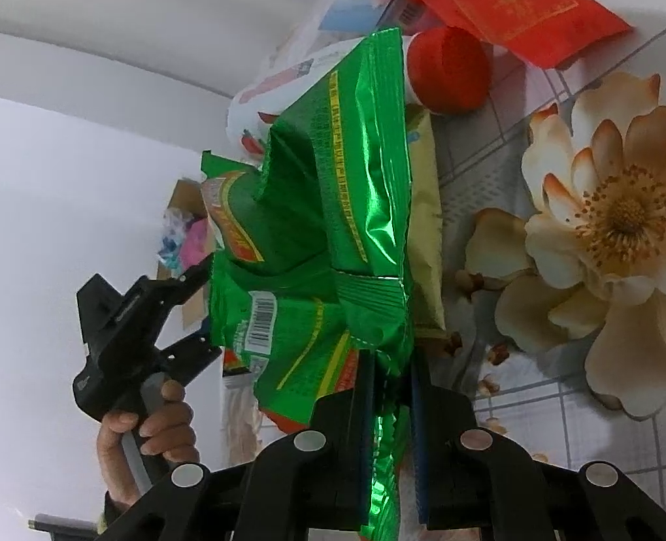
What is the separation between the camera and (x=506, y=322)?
16.2cm

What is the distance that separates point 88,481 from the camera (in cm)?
118.2

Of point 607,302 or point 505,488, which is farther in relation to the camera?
point 607,302

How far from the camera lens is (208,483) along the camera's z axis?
6.6 cm

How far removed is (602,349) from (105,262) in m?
1.647

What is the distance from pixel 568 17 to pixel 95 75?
139.1 centimetres

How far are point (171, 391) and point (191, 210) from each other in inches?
49.50

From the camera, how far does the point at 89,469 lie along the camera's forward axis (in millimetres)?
1198

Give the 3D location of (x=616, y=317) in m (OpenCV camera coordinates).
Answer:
(0.100, 0.017, 0.116)

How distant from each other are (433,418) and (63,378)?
160.9 cm

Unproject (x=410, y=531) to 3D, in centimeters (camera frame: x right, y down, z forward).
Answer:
(3.4, 13.4, 17.2)

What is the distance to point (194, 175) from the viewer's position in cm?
130.2

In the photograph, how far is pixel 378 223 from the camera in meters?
0.104

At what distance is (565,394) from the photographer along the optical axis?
0.423ft

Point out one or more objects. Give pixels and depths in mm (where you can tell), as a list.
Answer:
- shiny green snack wrapper [321,241]
- flat red packet [517,6]: 151 mm
- yellowish wrapper [426,228]

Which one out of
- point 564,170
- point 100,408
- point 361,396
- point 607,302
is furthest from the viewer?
point 100,408

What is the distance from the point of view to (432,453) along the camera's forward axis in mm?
74

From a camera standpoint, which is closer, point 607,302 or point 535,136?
point 607,302
